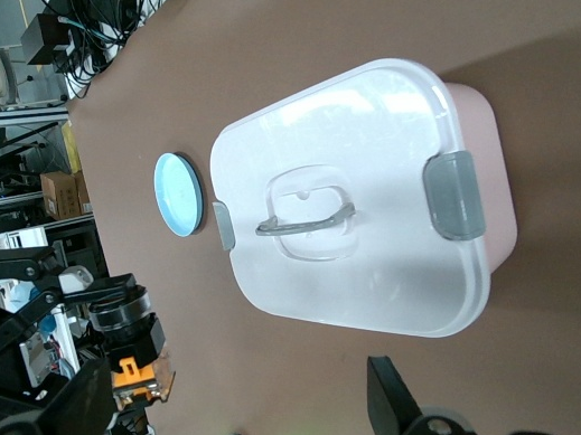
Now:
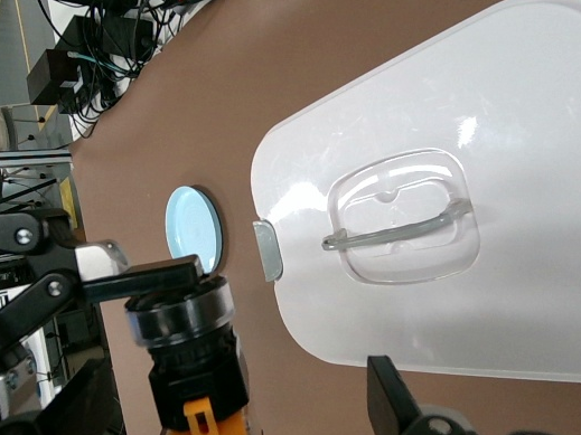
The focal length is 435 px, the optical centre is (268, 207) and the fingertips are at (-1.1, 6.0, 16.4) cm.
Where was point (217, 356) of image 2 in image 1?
[138, 335]
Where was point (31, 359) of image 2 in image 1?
[39, 331]
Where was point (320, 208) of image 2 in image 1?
[260, 198]
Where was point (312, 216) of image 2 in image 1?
[254, 203]
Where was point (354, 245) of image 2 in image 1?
[277, 233]
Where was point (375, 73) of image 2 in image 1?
[294, 99]
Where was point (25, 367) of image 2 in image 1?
[36, 336]
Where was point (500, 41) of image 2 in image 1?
[371, 93]
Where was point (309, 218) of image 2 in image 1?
[252, 204]
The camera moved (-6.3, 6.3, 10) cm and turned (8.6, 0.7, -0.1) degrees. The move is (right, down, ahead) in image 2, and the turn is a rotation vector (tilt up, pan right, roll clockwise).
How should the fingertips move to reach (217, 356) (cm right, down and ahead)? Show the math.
In image 1: (138, 335)
Lens distortion: small
With the camera's turn undone = (138, 335) rotated by (-8.6, -0.7, 0.1) degrees = (124, 410)
Parallax in x = 124 - 217 = -93 px
Pixels from centre = 124 - 268 = -144 px
Depth = (focal length · move right - pixels from centre · move ahead) / parallax = (435 · (-6.3) - (-144) · 10) / (-93) = (-2740.5 - (-1440)) / (-93) = -1300.5 / (-93) = 14.0 cm
Right of the camera = (x - centre x) · depth / focal length = (217 - 268) · 14.0 / 435 = -1.6 cm
Down from the camera = (y - centre y) · depth / focal length = (356 - 207) · 14.0 / 435 = 4.8 cm
From the fingertips = (right, down, depth) - fingertips = (-1.6, 4.8, 14.0) - (-1.1, 6.0, 16.4) = (-0.5, -1.2, -2.4) cm
Is that point where the fingertips would close? maybe
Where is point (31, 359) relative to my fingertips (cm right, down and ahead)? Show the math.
In image 1: (39, 331)
Lens distortion: small
With the camera's turn undone = (39, 331) rotated by (-8.6, -0.7, 0.1) degrees = (19, 406)
Parallax in y = 406 - 359 = 47 px
Pixels from centre = 406 - 207 = 199 px
Depth = (focal length · move down - pixels from centre · move ahead) / parallax = (435 · 6.3 - 199 · 10) / 47 = (2740.5 - 1990) / 47 = 750.5 / 47 = 16.0 cm
Right of the camera = (x - centre x) · depth / focal length = (31 - 268) · 16.0 / 435 = -8.7 cm
Down from the camera = (y - centre y) · depth / focal length = (359 - 207) · 16.0 / 435 = 5.6 cm
From the fingertips = (right, down, depth) - fingertips = (-8.7, 5.6, 16.0) - (-1.1, 6.0, 16.4) = (-7.6, -0.4, -0.4) cm
Is that point where the fingertips would close? no
